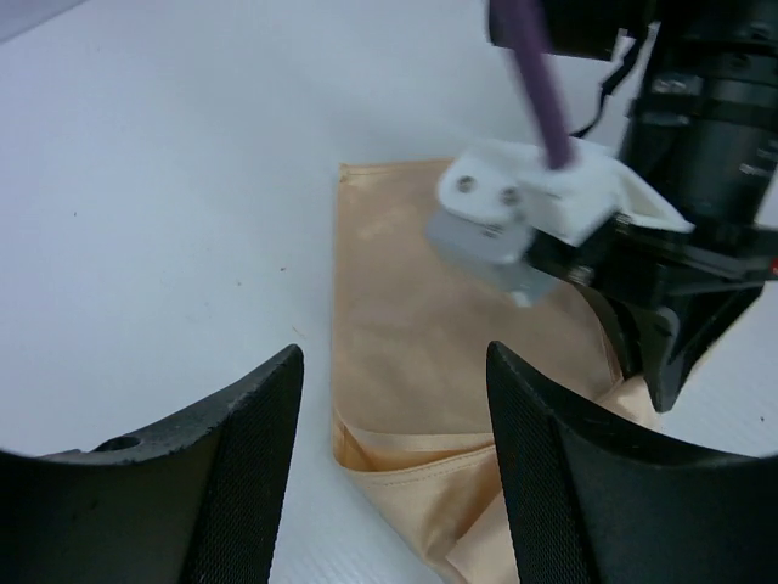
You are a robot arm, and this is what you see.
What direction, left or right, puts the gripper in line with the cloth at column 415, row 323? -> right
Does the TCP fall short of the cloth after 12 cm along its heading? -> no
